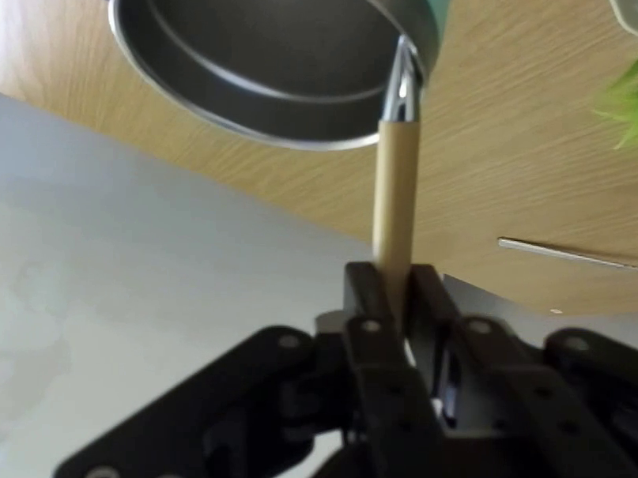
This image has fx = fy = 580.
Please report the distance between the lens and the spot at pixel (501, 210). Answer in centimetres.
Around 49.9 centimetres.
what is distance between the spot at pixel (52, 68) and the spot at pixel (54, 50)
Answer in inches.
I'd say 1.1 inches.
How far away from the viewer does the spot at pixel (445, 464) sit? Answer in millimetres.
That's 80 millimetres.
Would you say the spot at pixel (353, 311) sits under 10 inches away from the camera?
yes
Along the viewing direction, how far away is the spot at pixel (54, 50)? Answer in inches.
Depth: 15.4 inches.
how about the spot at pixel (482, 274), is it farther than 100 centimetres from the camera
no
